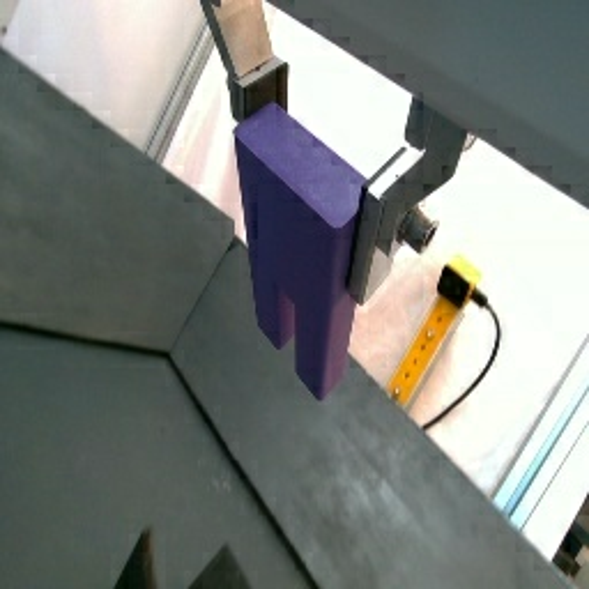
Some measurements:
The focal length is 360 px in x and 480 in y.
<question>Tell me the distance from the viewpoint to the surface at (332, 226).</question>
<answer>0.112m or so.</answer>
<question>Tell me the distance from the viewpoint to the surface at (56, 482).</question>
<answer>0.266m or so.</answer>
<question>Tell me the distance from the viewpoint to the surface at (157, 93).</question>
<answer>0.920m or so.</answer>
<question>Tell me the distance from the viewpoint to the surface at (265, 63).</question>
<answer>0.137m or so.</answer>
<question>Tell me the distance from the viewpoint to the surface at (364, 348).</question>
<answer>0.598m or so.</answer>
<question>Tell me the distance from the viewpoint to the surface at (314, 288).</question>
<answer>0.136m or so.</answer>
